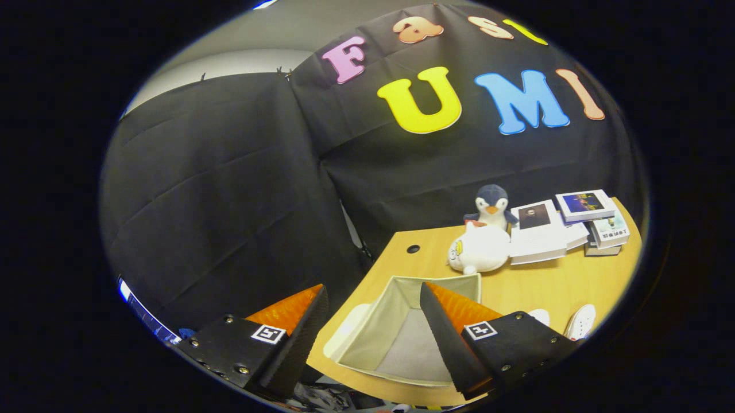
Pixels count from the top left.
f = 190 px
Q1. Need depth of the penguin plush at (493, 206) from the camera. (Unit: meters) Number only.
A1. 0.477

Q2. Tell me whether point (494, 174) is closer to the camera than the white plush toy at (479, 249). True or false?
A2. False

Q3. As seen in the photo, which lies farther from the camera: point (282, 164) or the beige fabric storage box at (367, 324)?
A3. point (282, 164)

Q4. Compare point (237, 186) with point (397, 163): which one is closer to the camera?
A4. point (237, 186)

